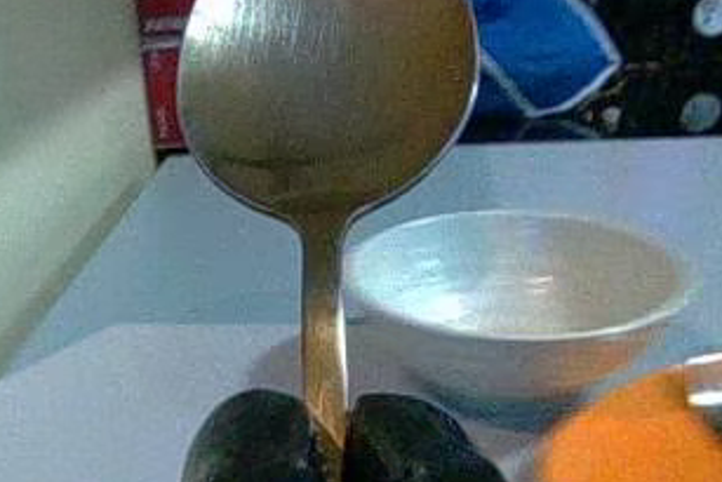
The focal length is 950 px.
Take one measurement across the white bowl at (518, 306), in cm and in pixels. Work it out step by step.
Physical span ≈ 13.7 cm
Edges: (361, 306), (683, 306)
Span in the image = 683 − 361 = 322 px
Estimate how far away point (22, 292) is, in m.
0.650
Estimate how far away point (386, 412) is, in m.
0.091
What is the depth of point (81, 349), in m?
0.554
